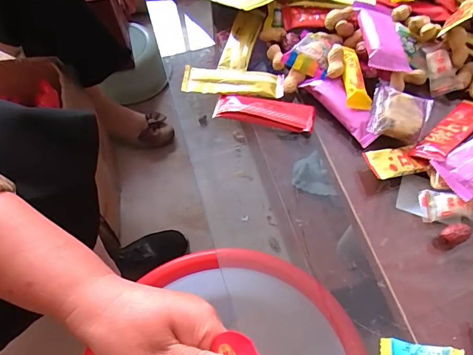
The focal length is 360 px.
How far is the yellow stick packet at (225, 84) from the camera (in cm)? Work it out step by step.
Edges: (182, 79), (283, 86)
Real size ≈ 10.6 cm
Size in pixels = √((283 - 182)² + (86 - 79)²) = 101 px
Depth = focal length × real size / size in pixels = 360 × 10.6 / 101 = 37.8 cm
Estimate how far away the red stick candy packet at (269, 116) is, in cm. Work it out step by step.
Edges: (216, 104), (314, 121)
Real size ≈ 10.1 cm
Size in pixels = √((314 - 216)² + (121 - 104)²) = 99 px
Depth = focal length × real size / size in pixels = 360 × 10.1 / 99 = 36.7 cm
